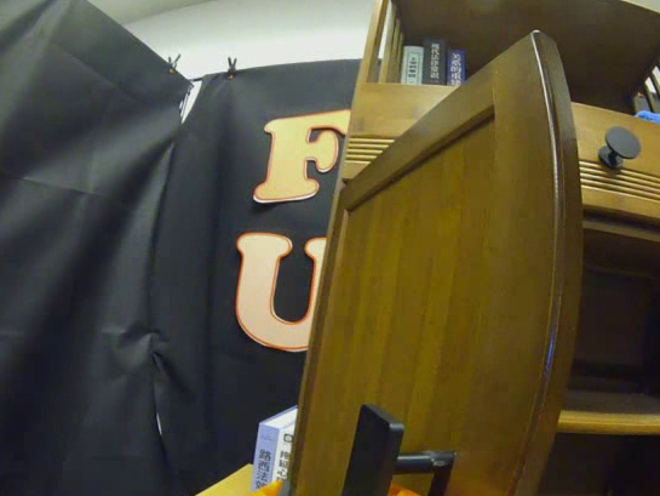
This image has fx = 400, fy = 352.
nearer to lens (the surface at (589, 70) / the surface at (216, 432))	The surface at (589, 70).
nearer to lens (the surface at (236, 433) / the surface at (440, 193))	The surface at (440, 193).
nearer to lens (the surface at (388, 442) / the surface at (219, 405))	The surface at (388, 442).
